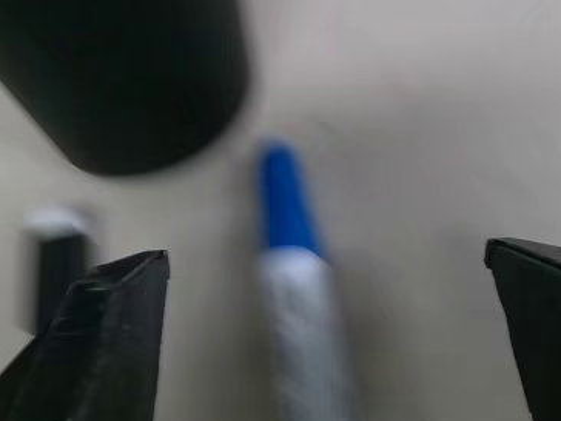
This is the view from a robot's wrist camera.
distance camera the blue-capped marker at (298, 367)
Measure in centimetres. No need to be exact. Depth: 13cm.
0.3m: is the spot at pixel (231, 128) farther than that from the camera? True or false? False
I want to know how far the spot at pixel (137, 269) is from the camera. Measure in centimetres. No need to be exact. Close to 9cm.
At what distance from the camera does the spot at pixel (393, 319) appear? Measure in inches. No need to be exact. The spot at pixel (393, 319) sits about 5in away.
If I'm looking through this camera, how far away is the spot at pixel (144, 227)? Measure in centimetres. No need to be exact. 15cm, roughly.
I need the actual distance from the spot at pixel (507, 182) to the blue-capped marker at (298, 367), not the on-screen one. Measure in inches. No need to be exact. It's about 3in.
